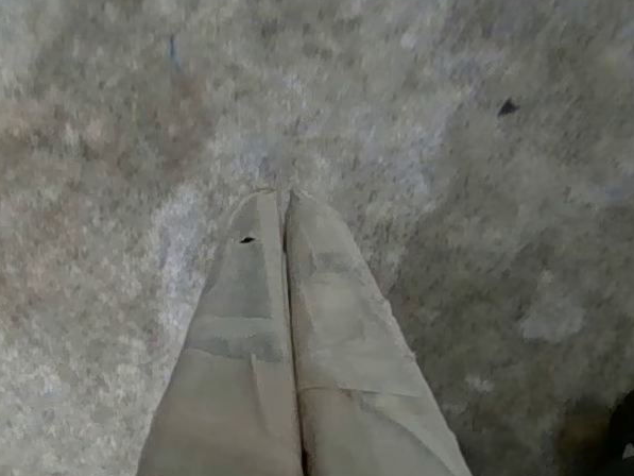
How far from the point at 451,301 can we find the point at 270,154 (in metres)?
0.19

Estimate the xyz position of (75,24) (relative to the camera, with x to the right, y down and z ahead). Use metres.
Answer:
(-0.183, -0.161, 0.500)

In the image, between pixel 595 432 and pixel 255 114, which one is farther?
pixel 595 432

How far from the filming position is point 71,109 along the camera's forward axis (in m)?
0.51

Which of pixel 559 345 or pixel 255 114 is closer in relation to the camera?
pixel 255 114

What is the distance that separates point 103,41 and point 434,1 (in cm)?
25.0

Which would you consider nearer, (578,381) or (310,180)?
(310,180)

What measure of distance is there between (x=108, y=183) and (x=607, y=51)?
0.39m

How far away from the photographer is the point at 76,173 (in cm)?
51.5

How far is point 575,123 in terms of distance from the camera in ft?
1.83

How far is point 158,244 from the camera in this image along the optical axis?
1.741 ft

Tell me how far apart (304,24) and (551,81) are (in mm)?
192

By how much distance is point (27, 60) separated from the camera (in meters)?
0.50

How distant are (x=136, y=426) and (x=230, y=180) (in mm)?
216

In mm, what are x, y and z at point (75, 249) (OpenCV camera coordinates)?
(-192, 9, 523)

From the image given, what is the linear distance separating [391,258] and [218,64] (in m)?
0.20

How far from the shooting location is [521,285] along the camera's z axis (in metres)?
0.57

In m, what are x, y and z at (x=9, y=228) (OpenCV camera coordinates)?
(-0.244, -0.007, 0.514)

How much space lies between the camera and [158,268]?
20.99 inches

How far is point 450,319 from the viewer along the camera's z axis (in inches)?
22.40

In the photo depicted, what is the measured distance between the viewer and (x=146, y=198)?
1.721ft
